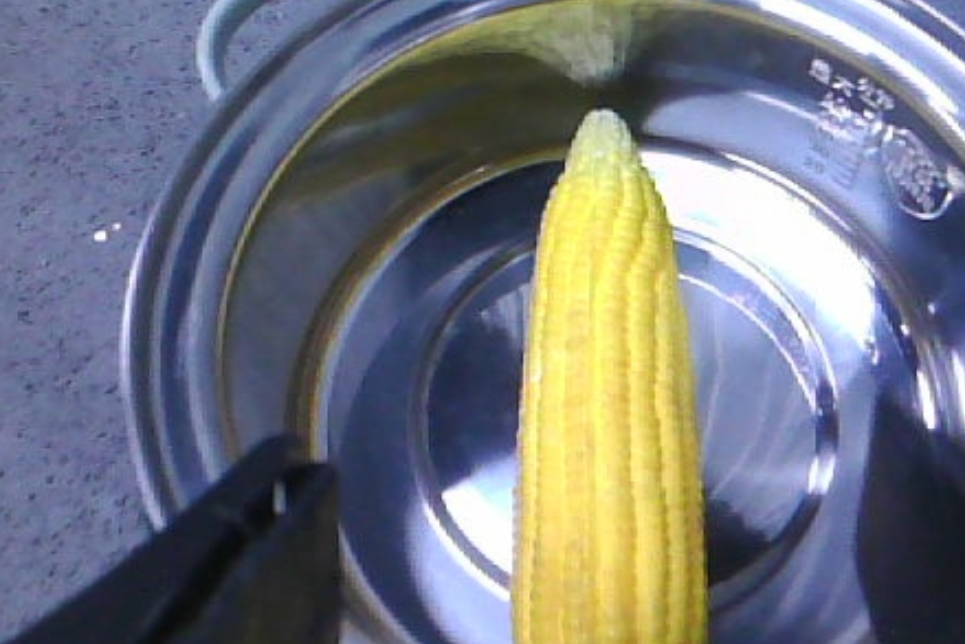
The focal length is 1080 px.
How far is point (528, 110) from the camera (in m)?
0.352
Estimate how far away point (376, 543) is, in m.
0.310
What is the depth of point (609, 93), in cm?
34.9
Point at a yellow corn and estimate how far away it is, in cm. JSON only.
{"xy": [609, 537], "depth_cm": 26.9}
